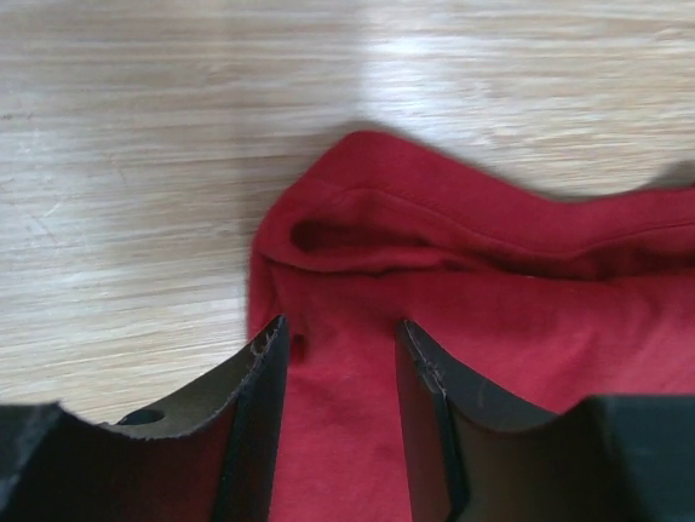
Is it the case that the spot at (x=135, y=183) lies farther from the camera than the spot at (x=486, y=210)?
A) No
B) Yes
A)

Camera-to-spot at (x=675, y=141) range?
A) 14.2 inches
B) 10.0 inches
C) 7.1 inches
C)

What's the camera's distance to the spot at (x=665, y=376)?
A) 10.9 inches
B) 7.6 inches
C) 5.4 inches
B)

